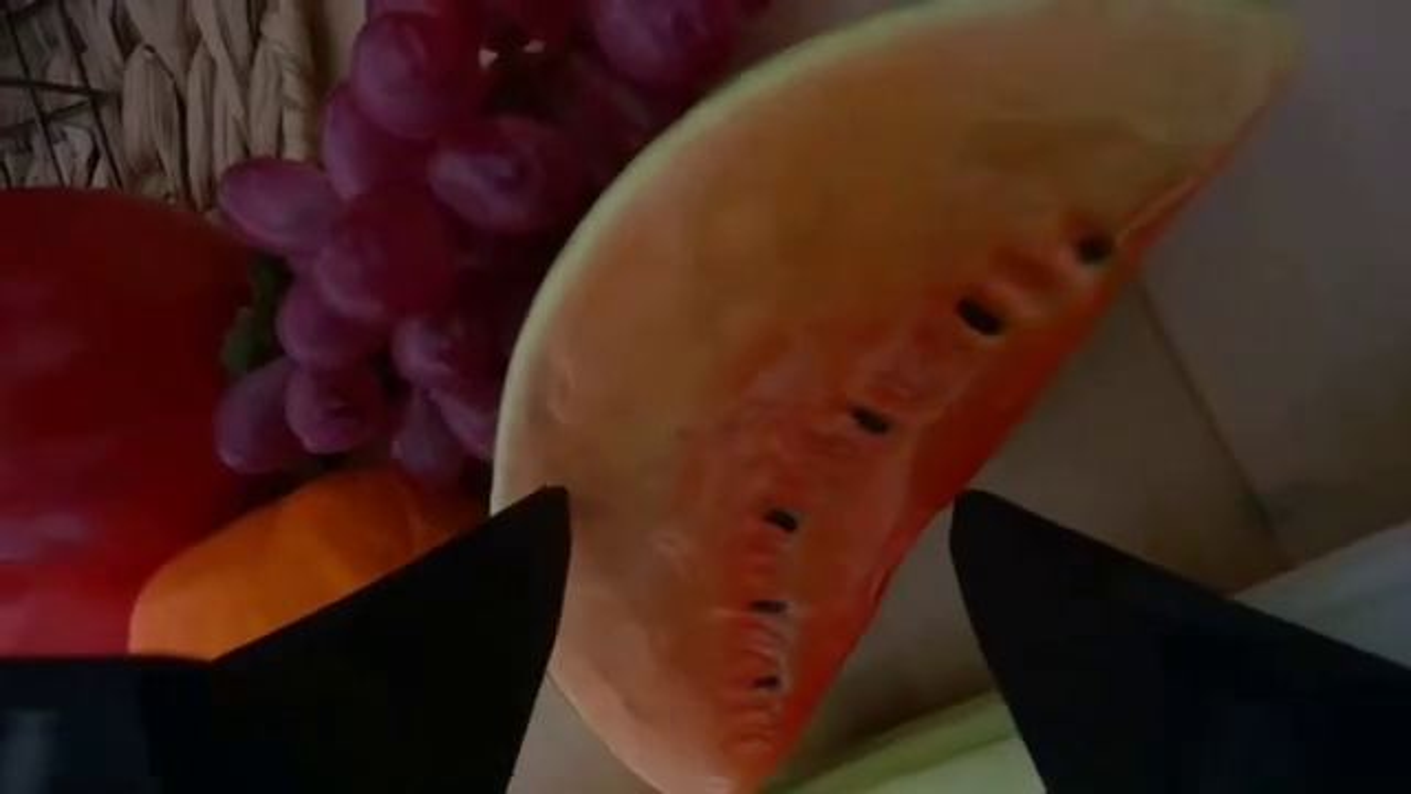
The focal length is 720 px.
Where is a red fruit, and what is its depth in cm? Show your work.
Pixel: (276, 199)
Edge pixels: (265, 251), (287, 161)
Size in the image = sqrt((287 - 265)**2 + (251 - 161)**2) = 93 px
True size ~ 1.6 cm
Depth = focal length * true size / size in the image = 720 * 1.6 / 93 = 12.4 cm
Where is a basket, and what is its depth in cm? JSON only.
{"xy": [159, 89], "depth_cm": 17.8}
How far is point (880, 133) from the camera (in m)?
0.08
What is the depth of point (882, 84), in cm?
7.8
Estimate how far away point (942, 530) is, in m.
0.13
